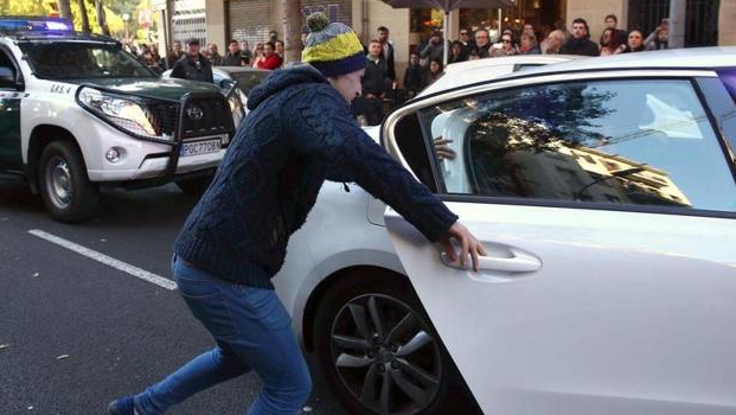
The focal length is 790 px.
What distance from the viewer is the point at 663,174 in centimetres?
248

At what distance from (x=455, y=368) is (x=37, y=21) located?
27.6 ft

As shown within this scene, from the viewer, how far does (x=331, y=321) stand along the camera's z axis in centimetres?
324

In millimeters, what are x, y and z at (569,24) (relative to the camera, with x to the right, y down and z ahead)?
(3605, -3277, 14183)

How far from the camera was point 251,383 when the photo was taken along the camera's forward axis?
3739 mm

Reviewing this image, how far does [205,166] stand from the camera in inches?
287

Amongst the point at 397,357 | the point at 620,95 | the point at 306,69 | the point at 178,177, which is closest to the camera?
the point at 306,69

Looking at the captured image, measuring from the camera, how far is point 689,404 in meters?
2.28

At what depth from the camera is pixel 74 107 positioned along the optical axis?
6.95m

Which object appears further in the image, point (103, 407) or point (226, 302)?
point (103, 407)

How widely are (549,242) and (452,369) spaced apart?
29.3 inches

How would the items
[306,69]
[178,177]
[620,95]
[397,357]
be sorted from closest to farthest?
1. [306,69]
2. [620,95]
3. [397,357]
4. [178,177]

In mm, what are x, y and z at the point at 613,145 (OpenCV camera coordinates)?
(802, -203, 2592)

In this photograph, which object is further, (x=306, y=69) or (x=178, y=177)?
(x=178, y=177)

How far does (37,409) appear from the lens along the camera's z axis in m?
3.49

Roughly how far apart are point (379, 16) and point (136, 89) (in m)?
11.6

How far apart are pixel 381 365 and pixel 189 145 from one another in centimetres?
444

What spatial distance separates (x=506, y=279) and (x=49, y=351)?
8.95ft

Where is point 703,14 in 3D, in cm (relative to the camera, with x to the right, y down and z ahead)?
(524, -301, 1239)

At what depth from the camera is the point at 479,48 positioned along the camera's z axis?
12455 millimetres

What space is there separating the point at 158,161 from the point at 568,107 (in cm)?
493

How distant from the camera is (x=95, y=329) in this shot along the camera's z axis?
4.46 m
